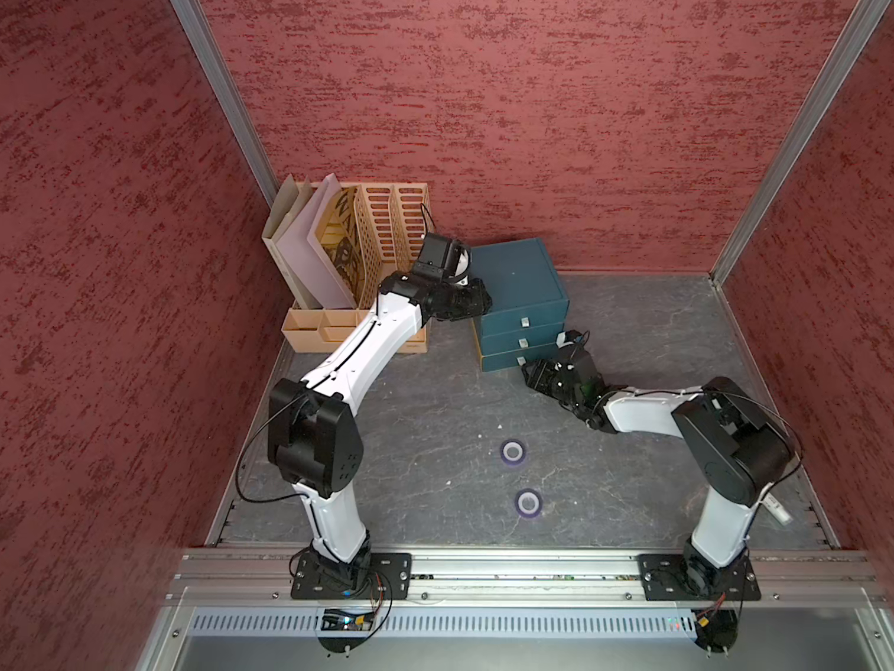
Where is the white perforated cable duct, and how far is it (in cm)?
(312, 622), 71.8 cm
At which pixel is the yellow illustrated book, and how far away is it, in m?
(334, 236), 0.987 m
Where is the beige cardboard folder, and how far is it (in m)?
(291, 198), 0.975 m
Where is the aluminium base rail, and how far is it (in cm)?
(451, 579), 76.9 cm
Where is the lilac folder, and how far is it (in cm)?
(292, 242), 90.1 cm
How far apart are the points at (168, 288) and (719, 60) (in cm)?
109.5
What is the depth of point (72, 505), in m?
0.570
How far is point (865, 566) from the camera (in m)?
0.775
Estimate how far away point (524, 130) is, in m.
0.937
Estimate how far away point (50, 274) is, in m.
0.537
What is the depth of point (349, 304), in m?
1.025
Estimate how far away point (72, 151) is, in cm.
56.6
